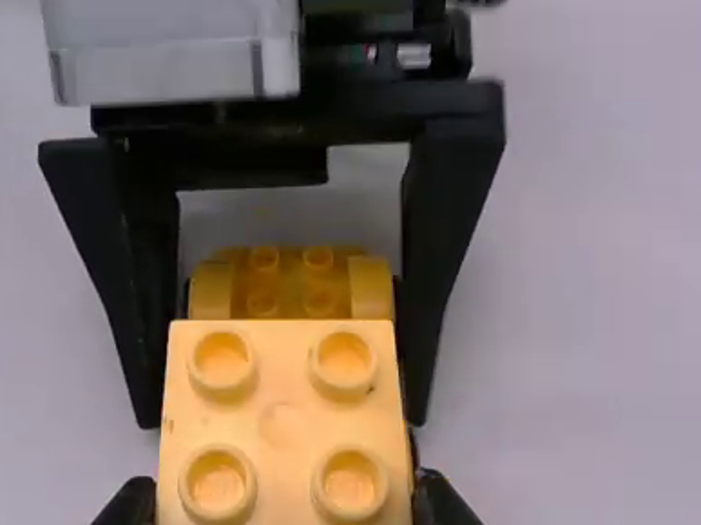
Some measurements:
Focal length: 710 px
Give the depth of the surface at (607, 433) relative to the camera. ~20.4cm
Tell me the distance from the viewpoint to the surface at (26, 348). ~21.2cm
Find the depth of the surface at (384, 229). ~24.8cm
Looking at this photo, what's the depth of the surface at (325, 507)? ~8.6cm
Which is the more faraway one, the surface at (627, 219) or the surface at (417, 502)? the surface at (627, 219)
